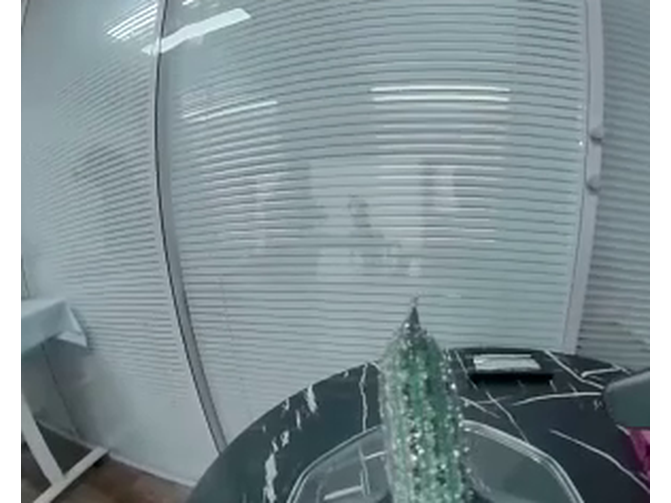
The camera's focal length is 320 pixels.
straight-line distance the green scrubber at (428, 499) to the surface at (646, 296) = 80.4cm
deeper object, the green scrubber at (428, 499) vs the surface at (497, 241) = the surface at (497, 241)
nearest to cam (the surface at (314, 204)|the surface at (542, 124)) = the surface at (542, 124)
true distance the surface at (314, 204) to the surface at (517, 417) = 61.7cm
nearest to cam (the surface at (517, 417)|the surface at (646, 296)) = the surface at (517, 417)
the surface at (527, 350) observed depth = 53.1cm
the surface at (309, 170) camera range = 77.2cm
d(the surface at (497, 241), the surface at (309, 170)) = 45.3cm
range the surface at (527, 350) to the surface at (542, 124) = 47.8cm
